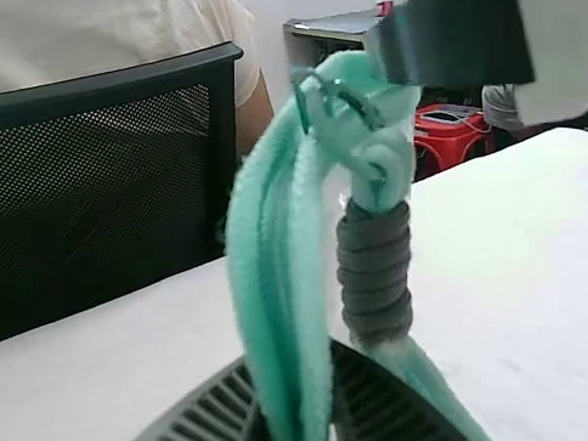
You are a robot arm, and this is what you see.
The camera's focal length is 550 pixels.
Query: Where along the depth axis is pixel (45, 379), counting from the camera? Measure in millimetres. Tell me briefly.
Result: Pixel (45, 379) sits about 426 mm away.
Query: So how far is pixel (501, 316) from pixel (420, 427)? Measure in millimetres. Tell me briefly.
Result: I'd say 308 mm.
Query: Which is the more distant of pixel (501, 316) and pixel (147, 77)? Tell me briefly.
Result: My answer is pixel (147, 77).
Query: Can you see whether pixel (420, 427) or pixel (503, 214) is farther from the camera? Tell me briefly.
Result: pixel (503, 214)
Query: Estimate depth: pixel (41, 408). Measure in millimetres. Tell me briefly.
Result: About 398 mm.
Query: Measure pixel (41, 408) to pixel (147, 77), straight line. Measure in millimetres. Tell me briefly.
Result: I'd say 324 mm.
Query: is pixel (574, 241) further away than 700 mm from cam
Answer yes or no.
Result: no
